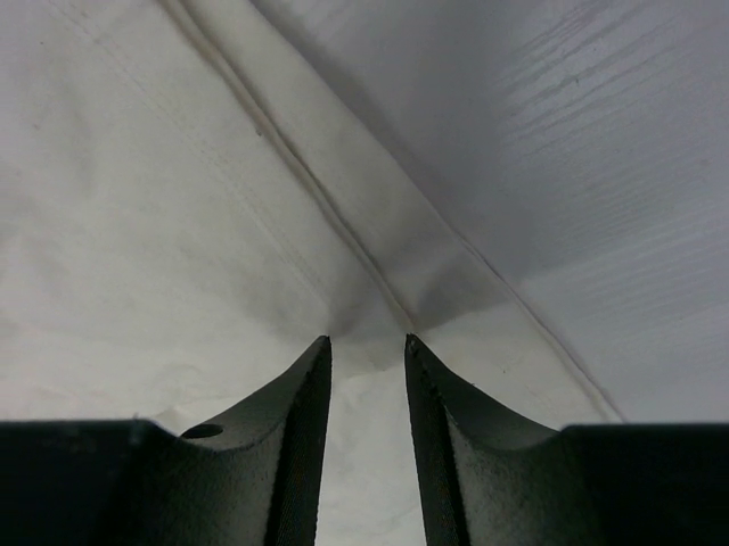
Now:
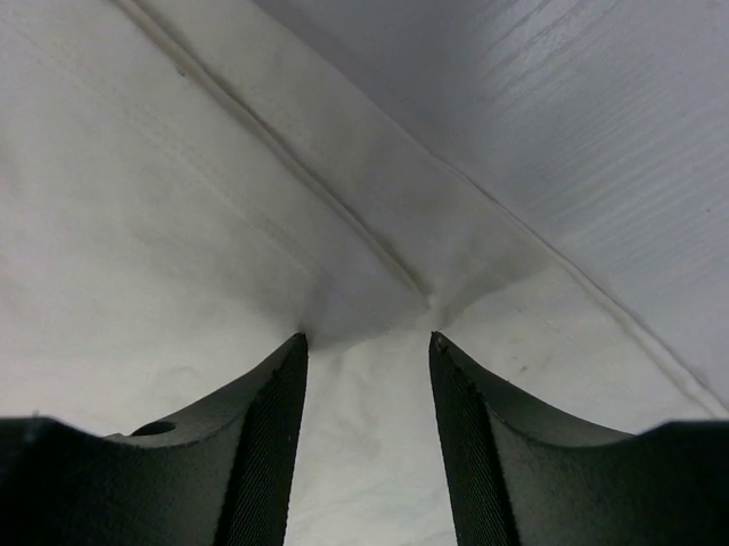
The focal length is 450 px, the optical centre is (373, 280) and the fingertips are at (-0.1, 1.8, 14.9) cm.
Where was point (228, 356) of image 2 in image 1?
[232, 363]
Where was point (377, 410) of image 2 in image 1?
[357, 432]
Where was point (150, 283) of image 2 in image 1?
[182, 291]
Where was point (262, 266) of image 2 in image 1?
[284, 293]
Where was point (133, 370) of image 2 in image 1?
[145, 360]
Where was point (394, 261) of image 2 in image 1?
[400, 308]
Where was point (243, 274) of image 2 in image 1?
[266, 297]
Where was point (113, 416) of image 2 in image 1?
[114, 397]
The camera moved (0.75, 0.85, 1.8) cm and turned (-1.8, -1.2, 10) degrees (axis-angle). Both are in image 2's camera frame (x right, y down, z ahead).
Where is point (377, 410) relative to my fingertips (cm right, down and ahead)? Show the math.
Match in image 1: (357, 432)
Lens distortion: small
Without the rotation = (357, 432) rotated by (1.8, 1.2, -10) degrees = (392, 416)
Disparity in x = 392 − 377 = 15 px
Pixels from centre = 392 − 373 = 19 px
Depth = (focal length × move right − pixels from centre × move ahead) / disparity = (450 × 0.75 − 19 × 1.8) / 15 = (337.5 − 34.2) / 15 = 303.3 / 15 = 20.2 cm
Right of the camera = (x − centre x) × depth / focal length = (377 − 373) × 20.2 / 450 = 0.2 cm
Down from the camera = (y − centre y) × depth / focal length = (410 − 280) × 20.2 / 450 = 5.8 cm
Offset = (right, down, depth) − fingertips = (0.2, 5.8, 20.2) − (-0.1, 1.8, 14.9) = (0.3, 4.0, 5.3) cm
Between the fingers? no
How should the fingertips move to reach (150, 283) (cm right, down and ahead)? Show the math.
Match in image 1: (182, 291)
Lens distortion: small
Without the rotation = (182, 291) rotated by (1.8, 1.2, -10) degrees = (197, 309)
Disparity in x = 197 − 150 = 47 px
Pixels from centre = 197 − 373 = -176 px
Depth = (focal length × move right − pixels from centre × move ahead) / disparity = (450 × 0.75 − (-176) × 1.8) / 47 = (337.5 − (-316.8)) / 47 = 654.3 / 47 = 13.9 cm
Right of the camera = (x − centre x) × depth / focal length = (150 − 373) × 13.9 / 450 = -6.9 cm
Down from the camera = (y − centre y) × depth / focal length = (283 − 280) × 13.9 / 450 = 0.1 cm
Offset = (right, down, depth) − fingertips = (-6.9, 0.1, 13.9) − (-0.1, 1.8, 14.9) = (-6.8, -1.7, -1.0) cm
Between the fingers? no
